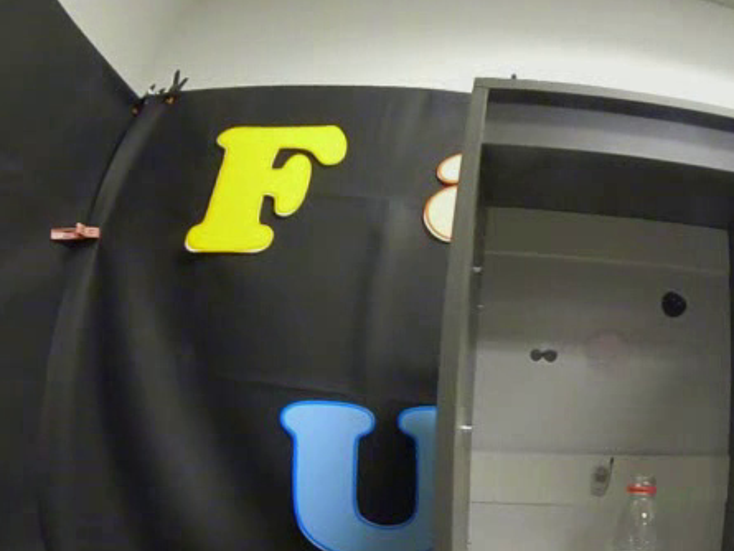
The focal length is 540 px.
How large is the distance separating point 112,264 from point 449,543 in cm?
90.5

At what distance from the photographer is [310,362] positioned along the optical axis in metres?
0.88

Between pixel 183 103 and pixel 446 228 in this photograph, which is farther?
pixel 183 103

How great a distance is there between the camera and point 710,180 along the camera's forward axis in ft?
1.52

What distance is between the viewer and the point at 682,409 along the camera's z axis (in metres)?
0.58

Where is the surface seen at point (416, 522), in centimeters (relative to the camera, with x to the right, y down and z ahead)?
(5.8, 43.6, 74.9)

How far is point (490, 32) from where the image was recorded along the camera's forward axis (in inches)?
45.46

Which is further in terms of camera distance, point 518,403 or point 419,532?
point 419,532

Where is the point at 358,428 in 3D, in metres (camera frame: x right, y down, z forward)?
(-0.021, 0.273, 0.819)

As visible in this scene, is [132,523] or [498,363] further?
[132,523]

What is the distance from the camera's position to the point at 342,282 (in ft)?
3.03

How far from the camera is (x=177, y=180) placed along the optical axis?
1.05 m

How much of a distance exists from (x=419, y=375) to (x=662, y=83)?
37.24 inches

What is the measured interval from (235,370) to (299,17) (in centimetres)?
100.0

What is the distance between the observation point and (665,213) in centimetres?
63.2

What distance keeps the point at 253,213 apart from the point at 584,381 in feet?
2.26

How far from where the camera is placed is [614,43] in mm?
1104
